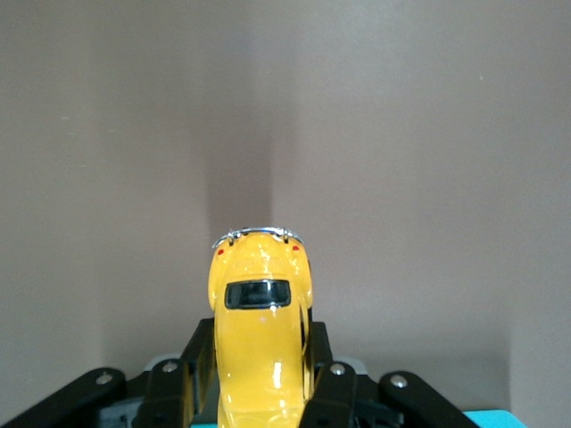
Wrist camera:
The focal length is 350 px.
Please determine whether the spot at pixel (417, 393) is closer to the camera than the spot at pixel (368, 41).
yes
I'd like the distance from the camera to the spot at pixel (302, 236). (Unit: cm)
approx. 26.6 cm
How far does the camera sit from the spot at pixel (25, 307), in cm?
approx. 27.4 cm
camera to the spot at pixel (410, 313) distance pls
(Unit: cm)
approx. 27.4 cm
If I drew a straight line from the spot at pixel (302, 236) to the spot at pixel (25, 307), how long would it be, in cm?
approx. 22.9 cm
